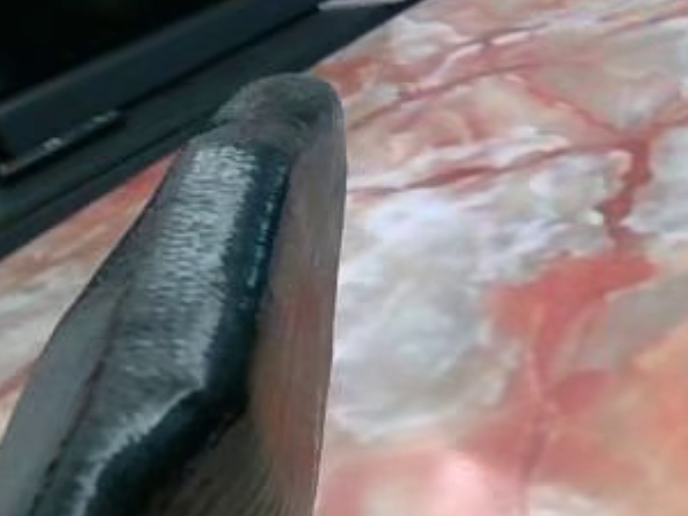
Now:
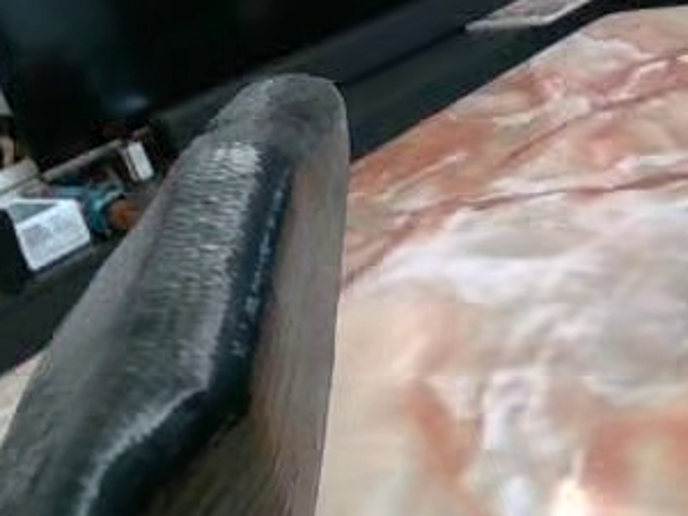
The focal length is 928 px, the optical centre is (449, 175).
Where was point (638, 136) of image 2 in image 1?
[439, 127]
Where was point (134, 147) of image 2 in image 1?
out of view
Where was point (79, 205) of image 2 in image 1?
out of view
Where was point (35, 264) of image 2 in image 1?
out of view
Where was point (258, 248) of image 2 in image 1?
on the gripper
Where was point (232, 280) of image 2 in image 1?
on the gripper
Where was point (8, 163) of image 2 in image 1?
out of view
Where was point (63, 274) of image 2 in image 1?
out of view
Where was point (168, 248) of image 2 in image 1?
on the gripper
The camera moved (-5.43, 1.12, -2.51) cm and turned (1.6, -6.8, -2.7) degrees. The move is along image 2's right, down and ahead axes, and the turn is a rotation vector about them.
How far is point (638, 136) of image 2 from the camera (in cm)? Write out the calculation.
Match in image 1: (439, 127)
Lens distortion: small
Corrected for the turn = (439, 127) rotated by (-1.6, 6.8, 2.7) degrees = (551, 155)
Shift in x = 551 - 638 = -87 px
Pixels from centre = 551 - 449 = 102 px
Depth = (focal length * move right - pixels from centre * move ahead) / shift = (928 * (-5.43) - 102 * (-2.51)) / (-87) = (-5039.04 - (-256.02)) / (-87) = -4783.02 / (-87) = 55.0 cm
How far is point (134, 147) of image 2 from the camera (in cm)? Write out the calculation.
Match in image 1: out of view, so can't triangulate
Estimated depth ≈ 139.0 cm
